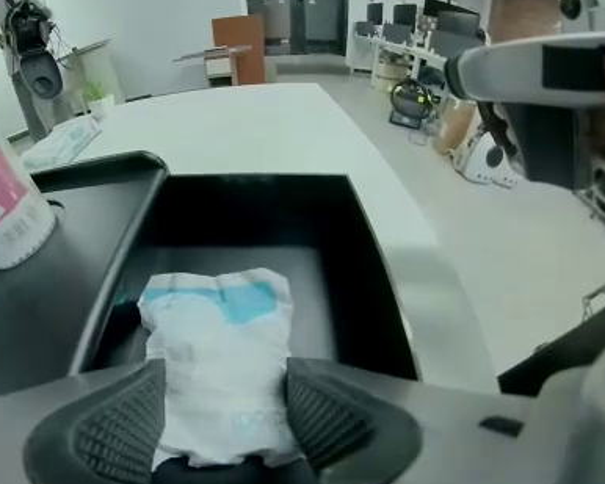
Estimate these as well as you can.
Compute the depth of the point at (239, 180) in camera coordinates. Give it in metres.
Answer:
Approx. 0.146 metres
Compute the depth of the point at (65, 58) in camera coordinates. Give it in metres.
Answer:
Approx. 1.179 metres
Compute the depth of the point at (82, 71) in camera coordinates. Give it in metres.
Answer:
Approx. 1.314 metres
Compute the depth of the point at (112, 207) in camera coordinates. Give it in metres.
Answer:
Approx. 0.102 metres
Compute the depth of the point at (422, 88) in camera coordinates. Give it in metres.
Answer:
Approx. 2.241 metres
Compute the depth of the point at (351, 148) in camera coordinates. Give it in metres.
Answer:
Approx. 0.317 metres
